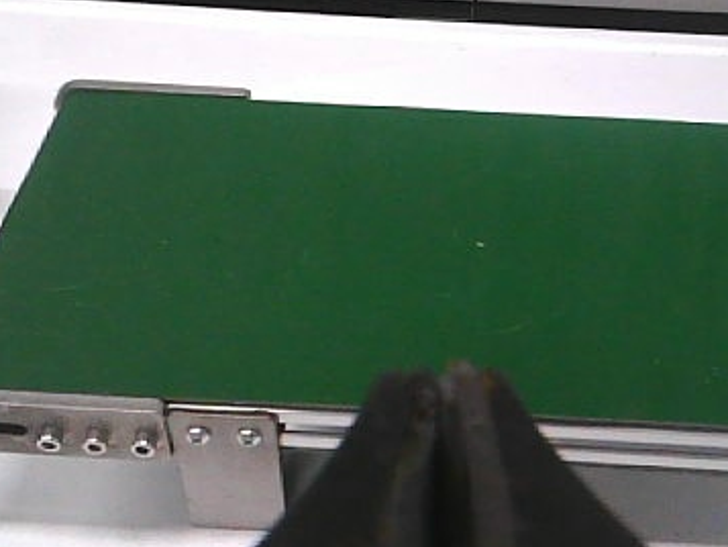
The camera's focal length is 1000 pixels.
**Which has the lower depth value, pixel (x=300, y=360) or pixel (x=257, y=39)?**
Pixel (x=300, y=360).

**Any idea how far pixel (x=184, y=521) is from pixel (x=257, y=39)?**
~28.0 centimetres.

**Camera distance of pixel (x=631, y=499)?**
~35.9 centimetres.

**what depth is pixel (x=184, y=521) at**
~35.3 centimetres.

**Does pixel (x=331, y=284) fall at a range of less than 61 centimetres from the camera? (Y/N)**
Y.

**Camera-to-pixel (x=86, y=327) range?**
~32.2 centimetres.

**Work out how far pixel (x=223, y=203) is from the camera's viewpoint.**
~36.0 centimetres.

